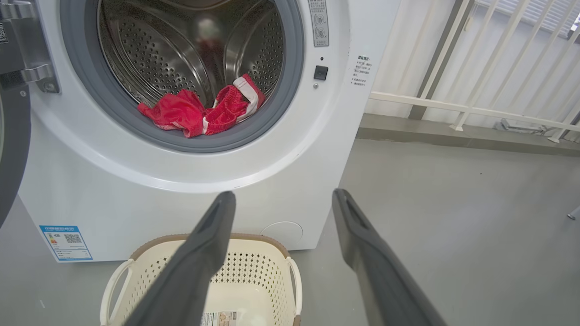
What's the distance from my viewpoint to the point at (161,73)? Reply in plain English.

Maybe 27.9 inches.

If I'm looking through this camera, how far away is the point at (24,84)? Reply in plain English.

Roughly 11.9 inches from the viewpoint.

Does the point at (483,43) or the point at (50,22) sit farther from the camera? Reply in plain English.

That's the point at (483,43).

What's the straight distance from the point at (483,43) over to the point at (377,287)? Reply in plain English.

approx 78.2 inches

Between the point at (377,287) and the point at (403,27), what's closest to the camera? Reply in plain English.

The point at (377,287), I think.

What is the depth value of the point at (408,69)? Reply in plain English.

57.5 inches, roughly.

